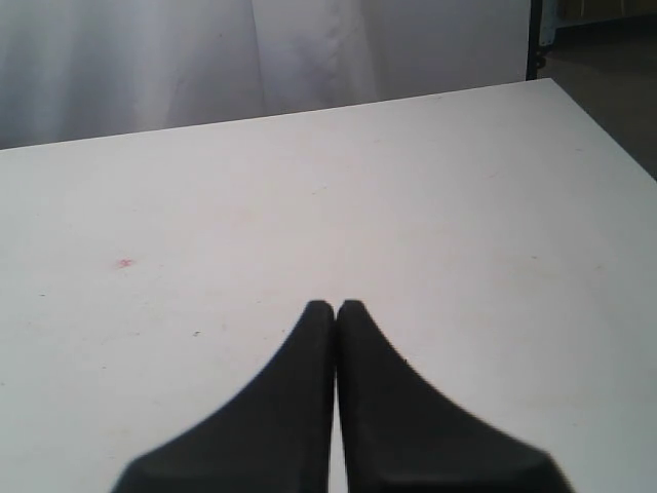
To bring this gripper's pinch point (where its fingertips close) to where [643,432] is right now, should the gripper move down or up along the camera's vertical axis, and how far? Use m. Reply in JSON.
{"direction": "down", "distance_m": 0.076}

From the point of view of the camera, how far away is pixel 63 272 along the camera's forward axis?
450 mm

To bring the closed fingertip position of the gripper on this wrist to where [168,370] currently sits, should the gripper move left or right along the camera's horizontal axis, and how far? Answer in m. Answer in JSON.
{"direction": "left", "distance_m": 0.110}

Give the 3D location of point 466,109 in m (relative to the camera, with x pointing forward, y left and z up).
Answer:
(0.621, -0.170, 0.143)

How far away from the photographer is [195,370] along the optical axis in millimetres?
343

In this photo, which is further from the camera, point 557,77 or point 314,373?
point 557,77

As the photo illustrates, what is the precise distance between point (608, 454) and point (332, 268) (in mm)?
220

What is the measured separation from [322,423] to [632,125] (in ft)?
7.60

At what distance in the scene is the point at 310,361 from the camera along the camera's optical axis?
0.287 ft

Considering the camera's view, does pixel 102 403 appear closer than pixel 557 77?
Yes

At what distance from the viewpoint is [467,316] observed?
0.35 m

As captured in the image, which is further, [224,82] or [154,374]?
[224,82]

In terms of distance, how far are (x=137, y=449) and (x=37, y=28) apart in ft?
2.36

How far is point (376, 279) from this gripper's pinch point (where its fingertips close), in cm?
27.6

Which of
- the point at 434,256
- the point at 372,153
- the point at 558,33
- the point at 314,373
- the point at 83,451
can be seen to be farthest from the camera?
the point at 558,33

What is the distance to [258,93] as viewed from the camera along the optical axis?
831 mm

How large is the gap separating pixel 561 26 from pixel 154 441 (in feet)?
10.07

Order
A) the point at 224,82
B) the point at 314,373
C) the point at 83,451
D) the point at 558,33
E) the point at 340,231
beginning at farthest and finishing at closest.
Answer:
the point at 558,33 → the point at 224,82 → the point at 340,231 → the point at 83,451 → the point at 314,373

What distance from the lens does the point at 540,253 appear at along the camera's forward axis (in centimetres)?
39.5

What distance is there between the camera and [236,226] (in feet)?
1.56

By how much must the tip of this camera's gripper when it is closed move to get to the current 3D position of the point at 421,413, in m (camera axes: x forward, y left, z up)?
(-0.051, -0.011, 0.008)

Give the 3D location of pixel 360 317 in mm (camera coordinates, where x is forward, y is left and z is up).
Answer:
(106, -7, -19)

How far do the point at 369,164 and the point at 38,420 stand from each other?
1.204 ft

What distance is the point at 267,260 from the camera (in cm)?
43.0

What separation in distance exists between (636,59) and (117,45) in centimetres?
261.1

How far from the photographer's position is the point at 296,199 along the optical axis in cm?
50.2

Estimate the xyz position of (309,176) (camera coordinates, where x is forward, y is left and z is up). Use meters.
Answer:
(0.538, 0.019, 0.053)
